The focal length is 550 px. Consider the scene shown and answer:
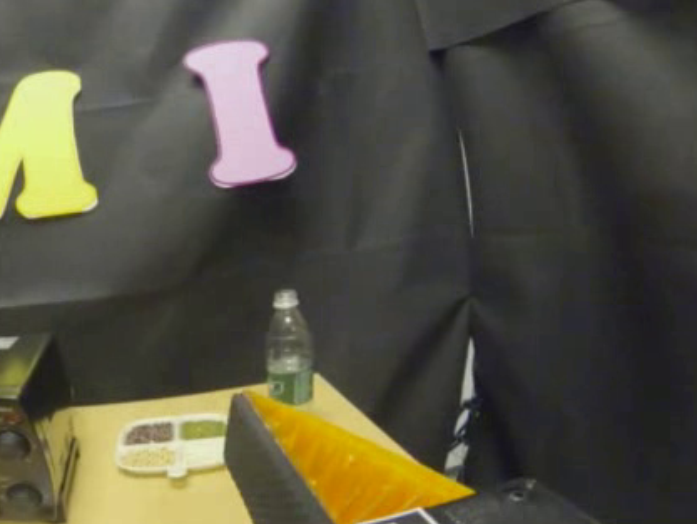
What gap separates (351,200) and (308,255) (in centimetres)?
15.2

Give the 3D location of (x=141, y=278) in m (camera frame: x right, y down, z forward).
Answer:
(-0.366, 0.037, 0.898)

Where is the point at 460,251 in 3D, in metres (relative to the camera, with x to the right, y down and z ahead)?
(0.253, -0.017, 1.160)

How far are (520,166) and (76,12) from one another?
92.8 cm

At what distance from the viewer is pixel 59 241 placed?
0.843 metres

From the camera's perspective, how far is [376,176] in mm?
1077

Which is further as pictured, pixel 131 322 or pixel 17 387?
pixel 131 322

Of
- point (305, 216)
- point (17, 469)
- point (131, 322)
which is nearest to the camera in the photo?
point (17, 469)

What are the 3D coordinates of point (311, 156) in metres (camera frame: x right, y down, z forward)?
(-0.067, -0.228, 1.025)

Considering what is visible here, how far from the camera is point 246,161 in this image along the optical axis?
0.961m

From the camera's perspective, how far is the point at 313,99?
102.6 cm

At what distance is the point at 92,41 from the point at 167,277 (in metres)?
0.535

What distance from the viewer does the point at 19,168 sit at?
804 mm

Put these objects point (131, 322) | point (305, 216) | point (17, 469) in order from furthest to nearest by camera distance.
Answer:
point (305, 216)
point (131, 322)
point (17, 469)

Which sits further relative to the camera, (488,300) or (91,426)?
(488,300)

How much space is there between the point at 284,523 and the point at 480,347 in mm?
1123

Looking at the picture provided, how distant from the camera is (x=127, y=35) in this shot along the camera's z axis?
86.8cm

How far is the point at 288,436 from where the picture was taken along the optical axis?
141 mm

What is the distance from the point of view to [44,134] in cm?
82.0

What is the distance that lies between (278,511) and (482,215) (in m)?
1.054

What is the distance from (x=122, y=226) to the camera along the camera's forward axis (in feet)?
2.895

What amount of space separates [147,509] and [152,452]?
0.391 feet

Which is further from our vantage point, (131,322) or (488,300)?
(488,300)
